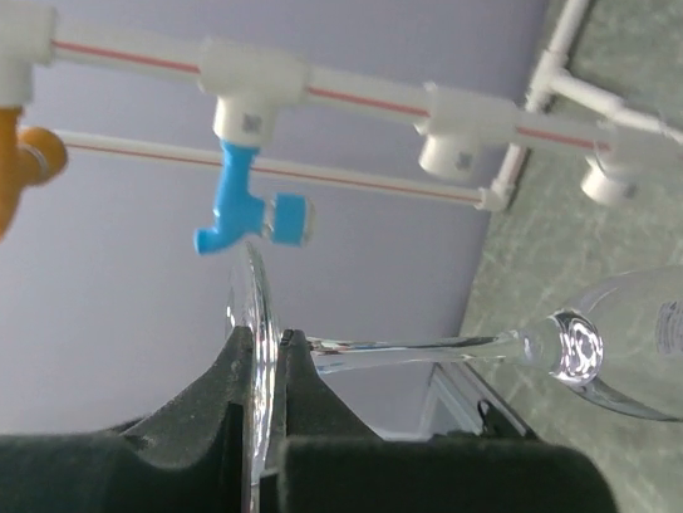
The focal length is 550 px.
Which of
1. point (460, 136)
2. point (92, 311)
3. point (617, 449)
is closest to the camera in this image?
point (460, 136)

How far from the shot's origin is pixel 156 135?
790mm

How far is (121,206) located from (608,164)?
0.657 meters

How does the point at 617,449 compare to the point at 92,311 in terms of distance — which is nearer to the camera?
the point at 617,449

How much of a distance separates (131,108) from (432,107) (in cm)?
56.1

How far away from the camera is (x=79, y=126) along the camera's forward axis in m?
0.763

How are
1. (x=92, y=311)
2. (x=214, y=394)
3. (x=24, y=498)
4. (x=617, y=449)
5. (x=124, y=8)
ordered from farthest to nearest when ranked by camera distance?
(x=92, y=311) → (x=124, y=8) → (x=617, y=449) → (x=214, y=394) → (x=24, y=498)

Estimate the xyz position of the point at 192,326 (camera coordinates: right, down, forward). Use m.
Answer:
(-0.248, 0.116, 0.886)

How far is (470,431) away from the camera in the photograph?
0.863 m

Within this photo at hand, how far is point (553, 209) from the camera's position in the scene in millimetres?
765

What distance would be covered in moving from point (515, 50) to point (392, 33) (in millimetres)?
201

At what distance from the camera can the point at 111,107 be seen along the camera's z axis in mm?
765

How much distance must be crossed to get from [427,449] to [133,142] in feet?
2.417

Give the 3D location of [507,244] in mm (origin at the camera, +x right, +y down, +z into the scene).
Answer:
(251, -18, 855)

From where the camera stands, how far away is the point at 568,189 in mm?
741

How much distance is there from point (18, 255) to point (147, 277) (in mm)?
196

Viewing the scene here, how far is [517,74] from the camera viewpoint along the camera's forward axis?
886mm

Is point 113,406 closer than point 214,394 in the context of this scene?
No

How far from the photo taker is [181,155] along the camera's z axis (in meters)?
0.716

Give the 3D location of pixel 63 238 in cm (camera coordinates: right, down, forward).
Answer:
(-42.7, -2.8, 80.0)

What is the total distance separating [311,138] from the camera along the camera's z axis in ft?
2.754

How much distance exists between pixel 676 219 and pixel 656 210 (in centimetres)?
2.9

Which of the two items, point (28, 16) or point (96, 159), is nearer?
point (28, 16)
